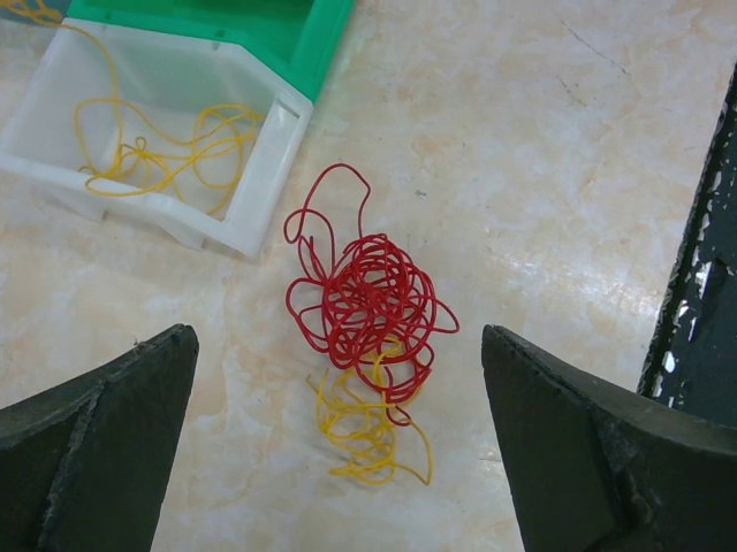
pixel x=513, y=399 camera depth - 12.5 centimetres
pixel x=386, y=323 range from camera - 31.7 centimetres
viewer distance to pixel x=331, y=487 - 30.0 centimetres
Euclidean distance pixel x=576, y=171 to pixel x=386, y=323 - 16.7 centimetres
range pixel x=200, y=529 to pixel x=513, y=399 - 25.7 centimetres
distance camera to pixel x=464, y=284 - 33.0 centimetres
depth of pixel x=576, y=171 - 34.5 centimetres
